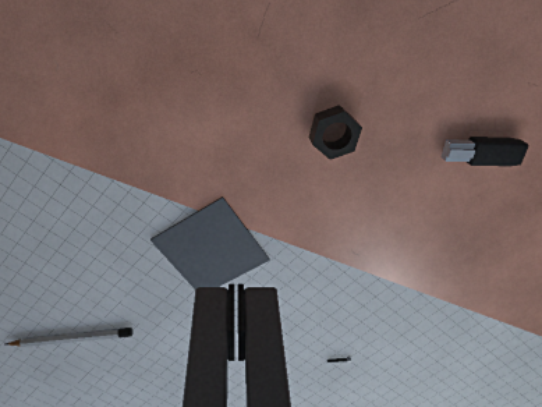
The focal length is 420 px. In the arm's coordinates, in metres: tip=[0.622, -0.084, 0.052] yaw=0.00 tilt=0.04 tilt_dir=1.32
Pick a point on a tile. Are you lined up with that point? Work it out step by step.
Tile: at (211, 246)
Where the gripper would land: (232, 135)
Error right in the image ≈ -0.017 m
Error up in the image ≈ -0.080 m
Image right, in the arm's axes = (cos(yaw), sin(yaw)) = (cos(0.00), sin(0.00)) = (1.000, 0.000)
Image up, in the arm's axes = (-sin(yaw), cos(yaw)) = (0.000, 1.000)
Move = error right × image right + error up × image up = -0.017 × (1.000, 0.000) + (-0.080) × (0.000, 1.000) = (-0.017, -0.080) m
New position = tip + move = (0.622, -0.084) + (-0.017, -0.080) = (0.605, -0.164) m
Distance to move = √((-0.017)² + (-0.080)²) = 0.082 m
Lined up (within 0.02 m)? 0.082 ≥ 0.02, so no
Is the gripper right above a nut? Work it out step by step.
Nut: at (343, 141)
Where the gripper would land: (232, 135)
Error right in the image ≈ 0.066 m
Error up in the image ≈ -0.002 m
Image right, in the arm's axes = (cos(yaw), sin(yaw)) = (cos(0.00), sin(0.00)) = (1.000, 0.000)
Image up, in the arm's axes = (-sin(yaw), cos(yaw)) = (0.000, 1.000)
Move = error right × image right + error up × image up = 0.066 × (1.000, 0.000) + (-0.002) × (0.000, 1.000) = (0.066, -0.002) m
New position = tip + move = (0.622, -0.084) + (0.066, -0.002) = (0.688, -0.086) m
Distance to move = √(0.066² + (-0.002)²) = 0.066 m
Lined up (within 0.02 m)? 0.066 ≥ 0.02, so no
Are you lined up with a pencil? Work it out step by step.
Pencil: at (73, 338)
Where the gripper would land: (232, 135)
Error right in the image ≈ -0.129 m
Error up in the image ≈ -0.164 m
Image right, in the arm's axes = (cos(yaw), sin(yaw)) = (cos(0.00), sin(0.00)) = (1.000, 0.000)
Image up, in the arm's axes = (-sin(yaw), cos(yaw)) = (0.000, 1.000)
Move = error right × image right + error up × image up = -0.129 × (1.000, 0.000) + (-0.164) × (0.000, 1.000) = (-0.129, -0.164) m
New position = tip + move = (0.622, -0.084) + (-0.129, -0.164) = (0.493, -0.248) m
Distance to move = √((-0.129)² + (-0.164)²) = 0.209 m
Lined up (within 0.02 m)? 0.209 ≥ 0.02, so no
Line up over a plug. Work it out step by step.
Plug: at (485, 151)
Where the gripper would land: (232, 135)
Error right in the image ≈ 0.150 m
Error up in the image ≈ -0.008 m
Image right, in the arm's axes = (cos(yaw), sin(yaw)) = (cos(0.00), sin(0.00)) = (1.000, 0.000)
Image up, in the arm's axes = (-sin(yaw), cos(yaw)) = (0.000, 1.000)
Move = error right × image right + error up × image up = 0.150 × (1.000, 0.000) + (-0.008) × (0.000, 1.000) = (0.150, -0.008) m
New position = tip + move = (0.622, -0.084) + (0.150, -0.008) = (0.772, -0.092) m
Distance to move = √(0.150² + (-0.008)²) = 0.150 m
Lined up before the move (within 0.02 m)? 0.150 ≥ 0.02, so no
